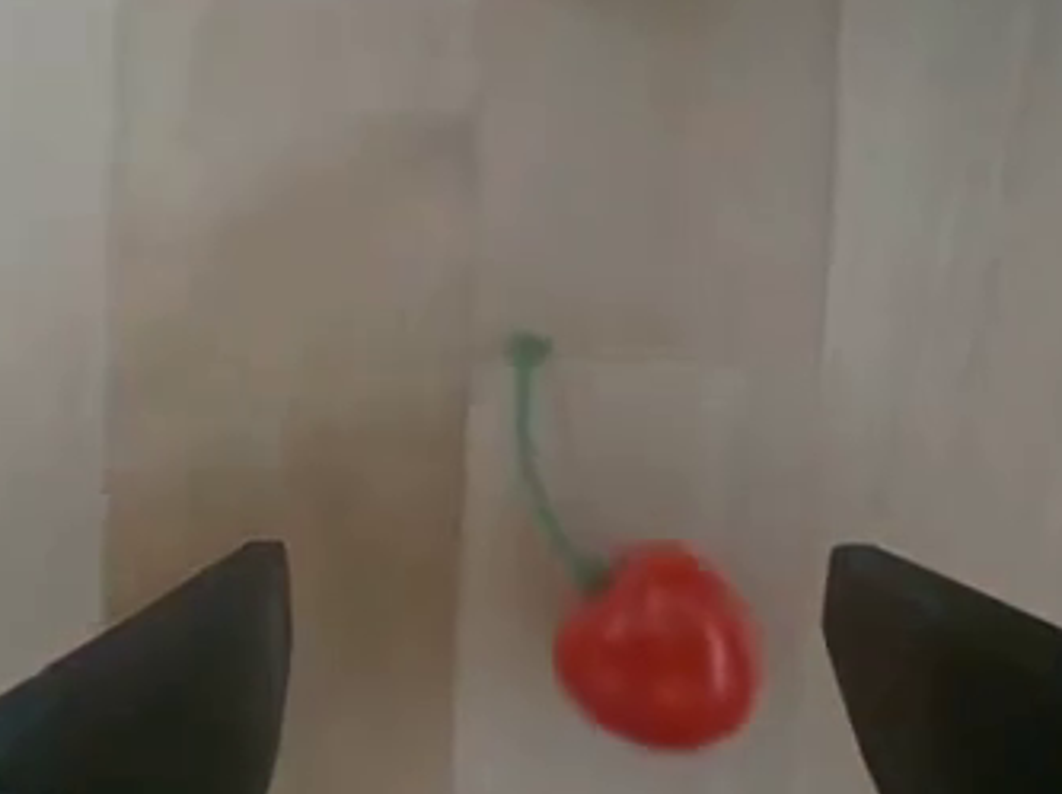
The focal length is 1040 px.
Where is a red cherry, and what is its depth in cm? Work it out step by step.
Pixel: (658, 658)
Endpoints: (593, 593), (744, 720)
Size in pixels = √((744 - 593)² + (720 - 593)²) = 197 px
Real size ≈ 2.5 cm
Depth = focal length × real size / size in pixels = 1040 × 2.5 / 197 = 13.2 cm
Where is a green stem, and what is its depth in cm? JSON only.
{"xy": [531, 349], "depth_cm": 14.1}
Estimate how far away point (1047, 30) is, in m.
0.141
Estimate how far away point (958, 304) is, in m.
0.143
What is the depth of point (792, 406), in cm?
14.2
